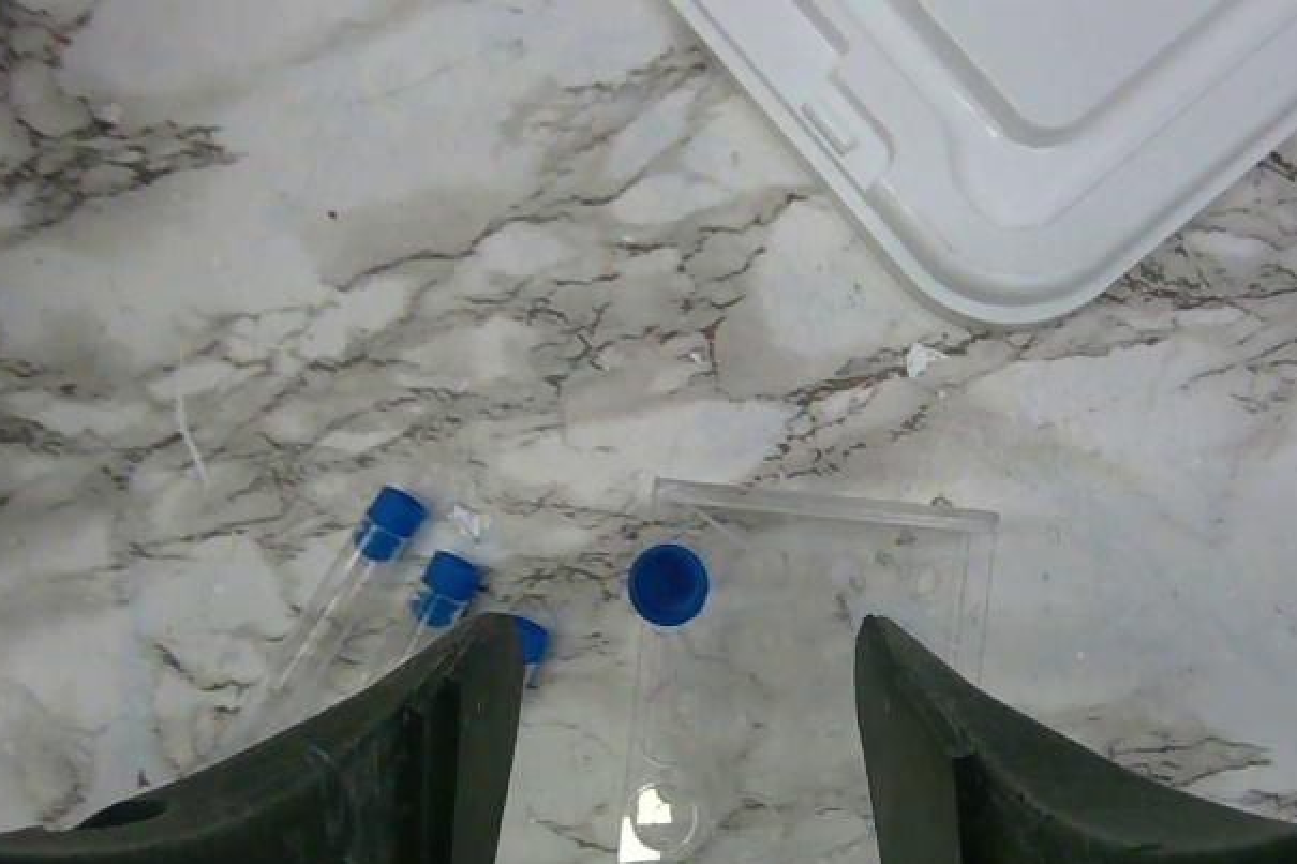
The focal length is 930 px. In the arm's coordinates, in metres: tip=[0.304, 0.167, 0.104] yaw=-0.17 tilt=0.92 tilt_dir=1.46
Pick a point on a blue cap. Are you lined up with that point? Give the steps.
Blue cap: at (669, 584)
Going straight down, the gripper lands at: (686, 637)
Offset right in the picture ≈ -0.003 m
Offset up in the picture ≈ 0.009 m
Picture right, in the arm's axes = (cos(yaw), sin(yaw)) = (cos(-0.17), sin(-0.17)) = (0.986, -0.169)
Picture up, in the arm's axes = (-sin(yaw), cos(yaw)) = (0.169, 0.986)
Move = offset right × picture right + offset up × picture up = -0.003 × (0.986, -0.169) + 0.009 × (0.169, 0.986) = (-0.001, 0.009) m
Target = tip + move = (0.304, 0.167) + (-0.001, 0.009) = (0.303, 0.176) m
Distance to move = √((-0.001)² + 0.009²) = 0.009 m
Lined up (within 0.02 m)? 0.009 < 0.02, so yes
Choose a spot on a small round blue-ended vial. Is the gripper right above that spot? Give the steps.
Small round blue-ended vial: at (393, 515)
Going straight down, the gripper lands at: (686, 637)
Offset right in the picture ≈ -0.082 m
Offset up in the picture ≈ 0.024 m
Picture right, in the arm's axes = (cos(yaw), sin(yaw)) = (cos(-0.17), sin(-0.17)) = (0.986, -0.169)
Picture up, in the arm's axes = (-sin(yaw), cos(yaw)) = (0.169, 0.986)
Move = offset right × picture right + offset up × picture up = -0.082 × (0.986, -0.169) + 0.024 × (0.169, 0.986) = (-0.077, 0.038) m
Target = tip + move = (0.304, 0.167) + (-0.077, 0.038) = (0.227, 0.205) m
Distance to move = √((-0.077)² + 0.038²) = 0.086 m
Lined up (within 0.02 m)? 0.086 ≥ 0.02, so no
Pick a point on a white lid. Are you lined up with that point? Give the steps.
White lid: at (1023, 129)
Going straight down, the gripper lands at: (686, 637)
Offset right in the picture ≈ 0.072 m
Offset up in the picture ≈ 0.111 m
Picture right, in the arm's axes = (cos(yaw), sin(yaw)) = (cos(-0.17), sin(-0.17)) = (0.986, -0.169)
Picture up, in the arm's axes = (-sin(yaw), cos(yaw)) = (0.169, 0.986)
Move = offset right × picture right + offset up × picture up = 0.072 × (0.986, -0.169) + 0.111 × (0.169, 0.986) = (0.090, 0.097) m
Target = tip + move = (0.304, 0.167) + (0.090, 0.097) = (0.394, 0.264) m
Distance to move = √(0.090² + 0.097²) = 0.132 m
Lined up (within 0.02 m)? 0.132 ≥ 0.02, so no
